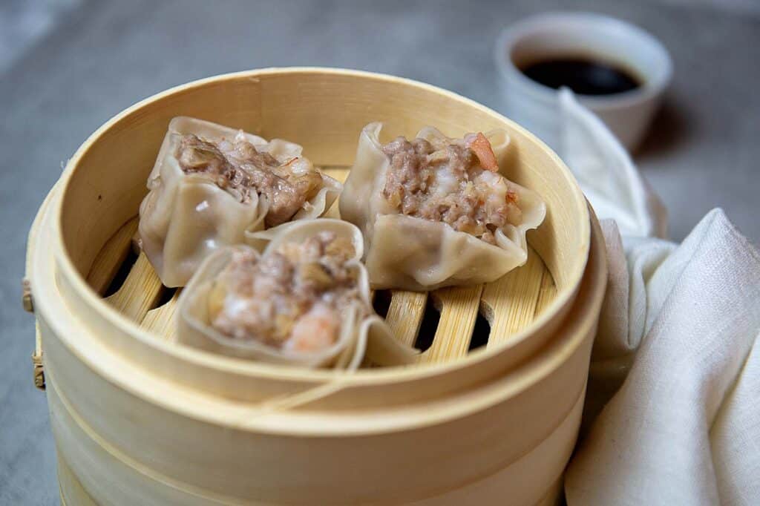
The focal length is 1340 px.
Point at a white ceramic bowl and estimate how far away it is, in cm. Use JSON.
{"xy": [588, 45], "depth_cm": 60.0}
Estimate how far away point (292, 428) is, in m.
0.271
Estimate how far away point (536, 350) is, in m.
0.296
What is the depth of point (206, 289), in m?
0.300
